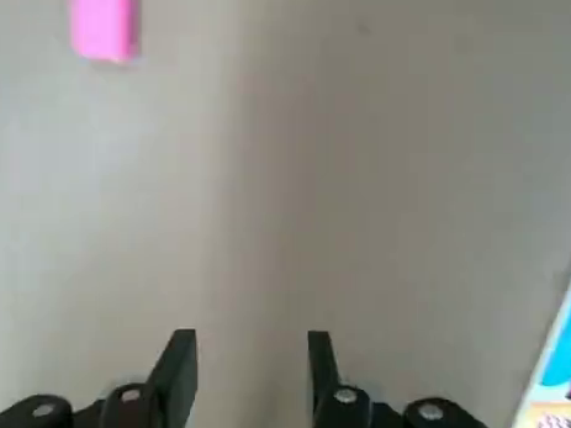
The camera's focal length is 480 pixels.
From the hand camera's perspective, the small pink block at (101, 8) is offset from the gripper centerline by thirteen centimetres up.
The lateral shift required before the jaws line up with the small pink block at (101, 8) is eight centimetres left.
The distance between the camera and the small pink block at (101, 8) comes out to twenty-three centimetres.
